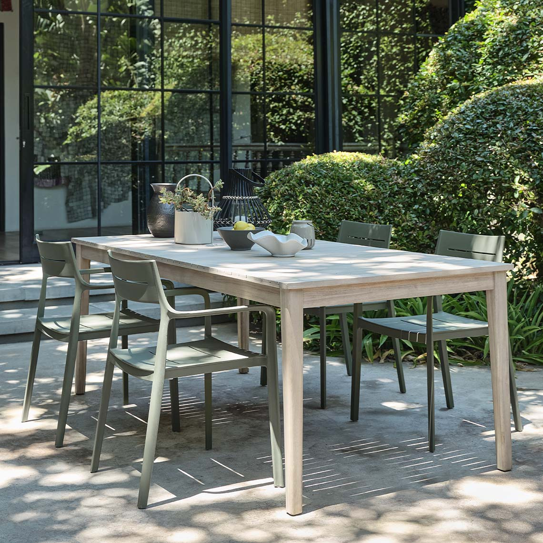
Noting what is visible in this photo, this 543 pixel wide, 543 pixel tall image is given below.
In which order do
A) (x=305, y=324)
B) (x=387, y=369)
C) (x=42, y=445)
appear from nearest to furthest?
(x=42, y=445)
(x=387, y=369)
(x=305, y=324)

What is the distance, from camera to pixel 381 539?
2557 millimetres

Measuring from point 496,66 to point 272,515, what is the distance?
16.4ft

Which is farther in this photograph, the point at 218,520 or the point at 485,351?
the point at 485,351

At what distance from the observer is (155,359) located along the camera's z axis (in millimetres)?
3053

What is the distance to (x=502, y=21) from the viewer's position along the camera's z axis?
6605mm

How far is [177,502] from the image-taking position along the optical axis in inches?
113

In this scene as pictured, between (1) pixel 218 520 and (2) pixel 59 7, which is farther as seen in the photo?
(2) pixel 59 7

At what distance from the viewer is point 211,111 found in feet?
24.1

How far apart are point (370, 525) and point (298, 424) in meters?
0.40

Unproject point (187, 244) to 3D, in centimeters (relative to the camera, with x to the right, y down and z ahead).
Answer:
(-42, -14, 402)

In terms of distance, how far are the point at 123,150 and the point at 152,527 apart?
15.8 ft

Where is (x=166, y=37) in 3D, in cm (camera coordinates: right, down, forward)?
(-92, -205, 711)

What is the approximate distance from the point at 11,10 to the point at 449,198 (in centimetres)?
558

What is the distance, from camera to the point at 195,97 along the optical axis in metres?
7.27

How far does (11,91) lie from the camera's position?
9398 millimetres

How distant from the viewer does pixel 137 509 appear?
9.18ft

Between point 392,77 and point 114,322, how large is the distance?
5.45 metres

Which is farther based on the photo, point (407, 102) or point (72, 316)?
point (407, 102)

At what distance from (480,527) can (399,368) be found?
1.63 m

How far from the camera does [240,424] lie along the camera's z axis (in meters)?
3.77

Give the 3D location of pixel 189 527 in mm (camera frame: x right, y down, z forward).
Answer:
(-267, 836, 2646)

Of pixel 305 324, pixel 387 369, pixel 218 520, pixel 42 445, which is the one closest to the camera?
pixel 218 520
